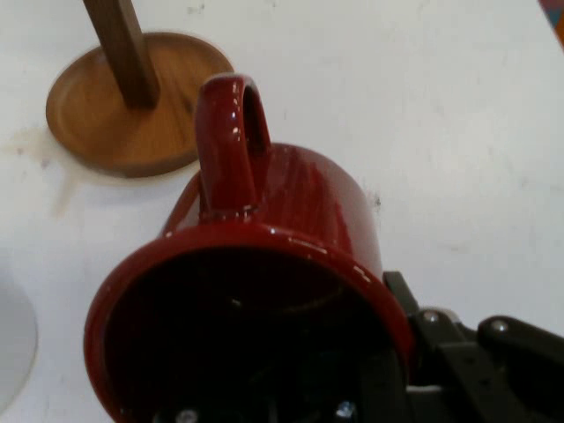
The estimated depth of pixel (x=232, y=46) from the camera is 0.47 meters.
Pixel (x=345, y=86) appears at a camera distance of 0.43 meters.
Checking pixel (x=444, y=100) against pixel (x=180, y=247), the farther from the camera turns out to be pixel (x=444, y=100).
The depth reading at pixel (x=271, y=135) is 0.41 meters.
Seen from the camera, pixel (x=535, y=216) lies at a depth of 0.35 meters.
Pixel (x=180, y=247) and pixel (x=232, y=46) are 0.38 meters apart.
